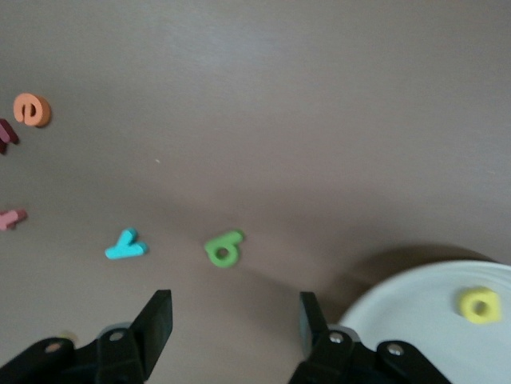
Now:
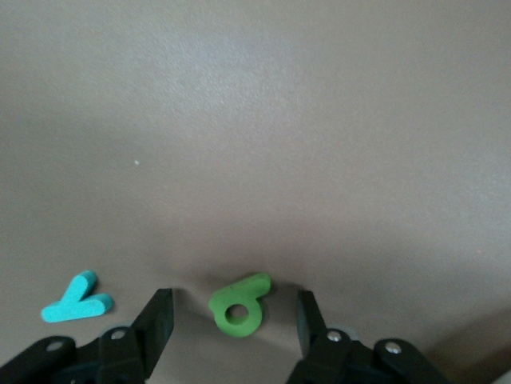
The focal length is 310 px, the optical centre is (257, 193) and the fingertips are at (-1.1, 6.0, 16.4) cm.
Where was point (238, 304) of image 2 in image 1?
[222, 248]
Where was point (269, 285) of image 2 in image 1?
[242, 237]
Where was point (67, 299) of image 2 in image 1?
[119, 245]
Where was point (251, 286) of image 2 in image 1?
[231, 237]
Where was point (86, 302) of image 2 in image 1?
[131, 246]
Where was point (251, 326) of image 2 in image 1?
[232, 261]
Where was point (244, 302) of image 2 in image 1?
[227, 246]
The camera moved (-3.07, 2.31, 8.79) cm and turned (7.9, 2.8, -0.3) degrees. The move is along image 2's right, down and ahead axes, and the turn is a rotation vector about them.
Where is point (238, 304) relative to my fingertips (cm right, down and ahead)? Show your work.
Same point in image 1: (222, 248)
Lens distortion: small
Corrected for the turn = (222, 248) rotated by (-7.9, -2.8, 0.3) degrees = (205, 294)
Parallax in x = 205 - 238 = -33 px
Pixels from centre = 205 - 257 = -52 px
Depth = (focal length * move right - pixels from centre * move ahead) / parallax = (310 * (-3.07) - (-52) * 8.79) / (-33) = (-951.7 - (-457.08)) / (-33) = -494.62 / (-33) = 15.0 cm
Right of the camera = (x - centre x) * depth / focal length = (238 - 257) * 15.0 / 310 = -0.9 cm
Down from the camera = (y - centre y) * depth / focal length = (304 - 193) * 15.0 / 310 = 5.4 cm
From the fingertips = (right, down, depth) - fingertips = (-0.9, 5.4, 15.0) - (-1.1, 6.0, 16.4) = (0.2, -0.6, -1.4) cm
Is that point where the fingertips would close? yes
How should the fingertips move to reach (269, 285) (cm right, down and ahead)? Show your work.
Same point in image 1: (242, 237)
Lens distortion: small
Corrected for the turn = (242, 237) rotated by (-7.9, -2.8, 0.3) degrees = (226, 282)
Parallax in x = 226 - 269 = -43 px
Pixels from centre = 226 - 257 = -31 px
Depth = (focal length * move right - pixels from centre * move ahead) / parallax = (310 * (-3.07) - (-31) * 8.79) / (-43) = (-951.7 - (-272.49)) / (-43) = -679.21 / (-43) = 15.8 cm
Right of the camera = (x - centre x) * depth / focal length = (269 - 257) * 15.8 / 310 = 0.6 cm
Down from the camera = (y - centre y) * depth / focal length = (285 - 193) * 15.8 / 310 = 4.7 cm
From the fingertips = (right, down, depth) - fingertips = (0.6, 4.7, 15.8) - (-1.1, 6.0, 16.4) = (1.7, -1.3, -0.6) cm
Is that point where the fingertips would close? maybe
